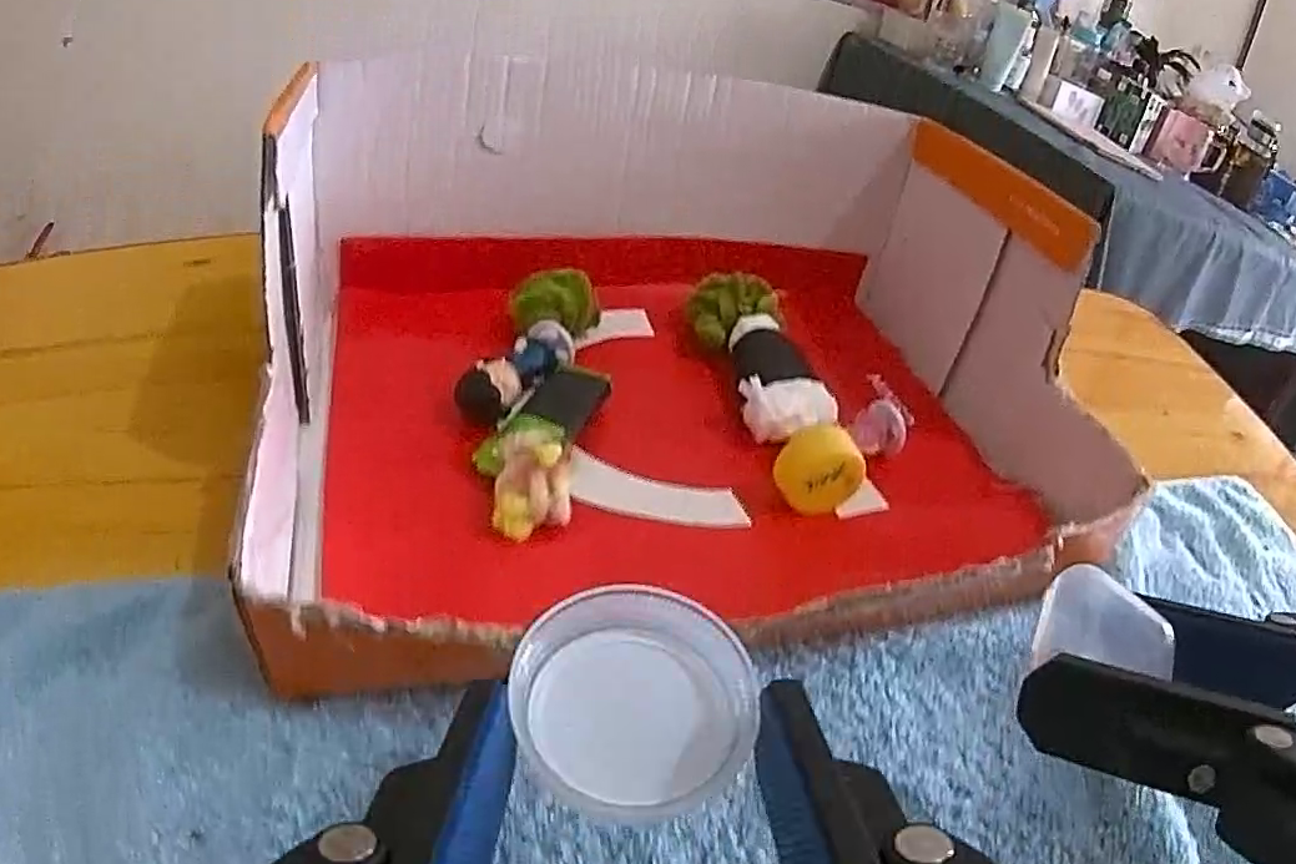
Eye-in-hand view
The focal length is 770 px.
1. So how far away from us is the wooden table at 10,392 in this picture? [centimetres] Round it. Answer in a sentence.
The estimated depth of the wooden table at 10,392 from the camera is 25 cm.
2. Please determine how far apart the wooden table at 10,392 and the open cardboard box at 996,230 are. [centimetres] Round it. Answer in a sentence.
The Euclidean distance from the wooden table at 10,392 to the open cardboard box at 996,230 measures 43 cm.
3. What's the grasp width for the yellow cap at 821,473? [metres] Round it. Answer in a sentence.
The yellow cap at 821,473 has a width of 0.03 m.
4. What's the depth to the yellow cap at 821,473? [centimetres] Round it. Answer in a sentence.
Looking through the camera, the yellow cap at 821,473 is about 24 cm away.
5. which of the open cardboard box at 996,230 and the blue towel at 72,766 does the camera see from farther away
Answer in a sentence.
In terms of distance to the camera, between the open cardboard box at 996,230 and the blue towel at 72,766 the larger belongs to the open cardboard box.
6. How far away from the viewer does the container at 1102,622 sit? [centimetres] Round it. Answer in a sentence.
The container at 1102,622 sits 14 cm from the camera.
